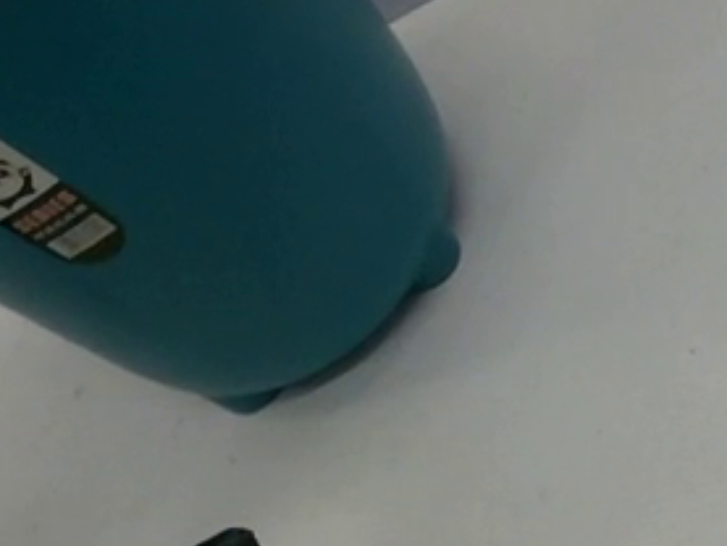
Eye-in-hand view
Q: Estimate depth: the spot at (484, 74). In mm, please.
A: 572 millimeters
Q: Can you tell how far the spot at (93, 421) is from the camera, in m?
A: 0.600 meters
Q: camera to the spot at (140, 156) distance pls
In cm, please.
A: 37.7 centimeters
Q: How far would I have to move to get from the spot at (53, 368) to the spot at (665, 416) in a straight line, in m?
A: 0.389 meters
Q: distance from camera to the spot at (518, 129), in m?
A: 0.534 meters
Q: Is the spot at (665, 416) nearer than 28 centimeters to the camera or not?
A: Nope
